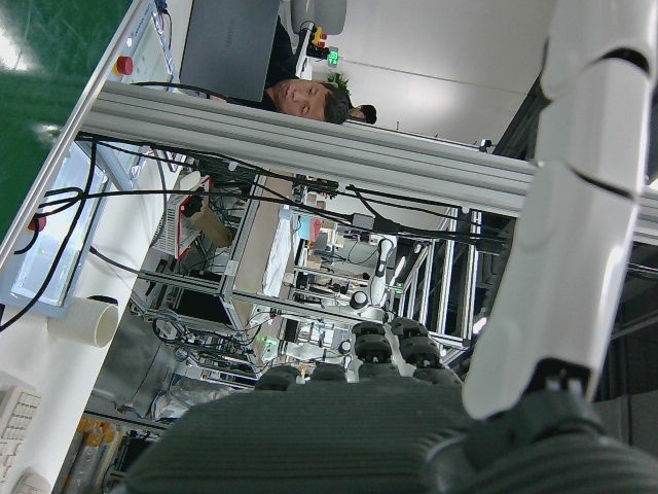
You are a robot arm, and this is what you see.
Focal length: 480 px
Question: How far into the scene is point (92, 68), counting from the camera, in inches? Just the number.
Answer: 15.1

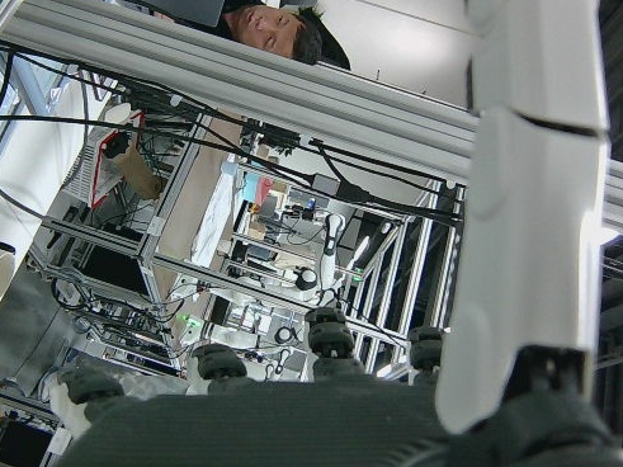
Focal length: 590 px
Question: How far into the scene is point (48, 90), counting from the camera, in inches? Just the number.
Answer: 32.5

